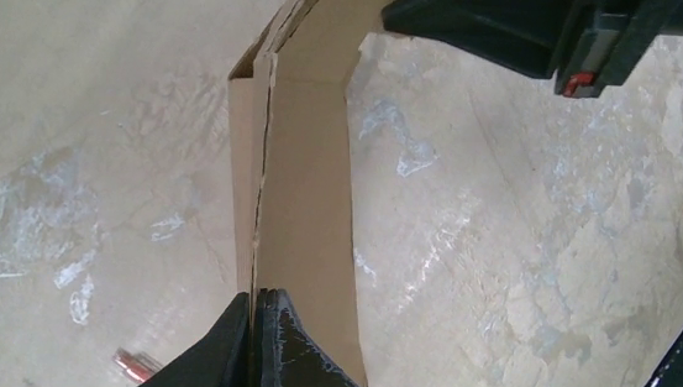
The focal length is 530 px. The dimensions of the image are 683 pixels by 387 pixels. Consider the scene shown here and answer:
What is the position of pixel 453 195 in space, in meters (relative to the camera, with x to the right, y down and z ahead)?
(0.078, 0.002, 0.381)

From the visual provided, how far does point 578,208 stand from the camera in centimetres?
40.0

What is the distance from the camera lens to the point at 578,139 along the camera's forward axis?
39.8 centimetres

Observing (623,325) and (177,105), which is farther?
(623,325)

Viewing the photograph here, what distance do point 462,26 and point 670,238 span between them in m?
0.276

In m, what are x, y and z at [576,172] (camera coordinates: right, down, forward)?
(0.168, -0.015, 0.399)

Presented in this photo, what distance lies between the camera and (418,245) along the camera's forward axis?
0.377 meters

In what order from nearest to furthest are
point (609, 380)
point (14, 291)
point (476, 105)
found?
point (14, 291) → point (476, 105) → point (609, 380)

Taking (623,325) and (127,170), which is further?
(623,325)

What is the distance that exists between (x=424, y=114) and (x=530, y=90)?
0.262ft

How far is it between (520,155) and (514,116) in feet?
0.090

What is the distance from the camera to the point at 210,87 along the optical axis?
347 millimetres

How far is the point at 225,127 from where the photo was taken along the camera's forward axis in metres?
0.349

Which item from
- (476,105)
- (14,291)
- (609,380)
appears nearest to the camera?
(14,291)

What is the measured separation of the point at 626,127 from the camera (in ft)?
1.329

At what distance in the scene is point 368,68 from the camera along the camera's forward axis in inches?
14.44

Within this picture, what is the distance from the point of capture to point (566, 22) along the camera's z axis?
0.213 meters

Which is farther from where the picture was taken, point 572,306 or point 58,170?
point 572,306

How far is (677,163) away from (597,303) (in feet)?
0.391

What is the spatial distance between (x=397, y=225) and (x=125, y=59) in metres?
0.213

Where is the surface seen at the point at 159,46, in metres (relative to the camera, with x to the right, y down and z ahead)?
(-0.119, -0.096, 0.340)

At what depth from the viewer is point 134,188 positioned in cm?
33.9

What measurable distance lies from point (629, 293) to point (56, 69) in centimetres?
43.3
